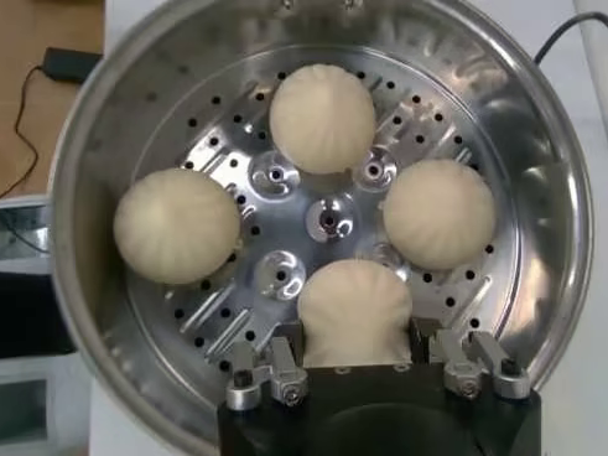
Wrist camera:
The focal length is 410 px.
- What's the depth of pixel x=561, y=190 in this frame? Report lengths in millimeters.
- ~231 mm
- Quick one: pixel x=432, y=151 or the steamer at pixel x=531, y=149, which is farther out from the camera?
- pixel x=432, y=151
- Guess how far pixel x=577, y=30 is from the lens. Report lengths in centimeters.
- ~49.0 cm
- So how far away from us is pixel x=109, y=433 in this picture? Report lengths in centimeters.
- ~38.9 cm
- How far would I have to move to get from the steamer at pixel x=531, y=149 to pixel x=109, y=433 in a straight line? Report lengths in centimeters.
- ~42.9 cm
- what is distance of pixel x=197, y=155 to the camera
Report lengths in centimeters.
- ~30.2 cm
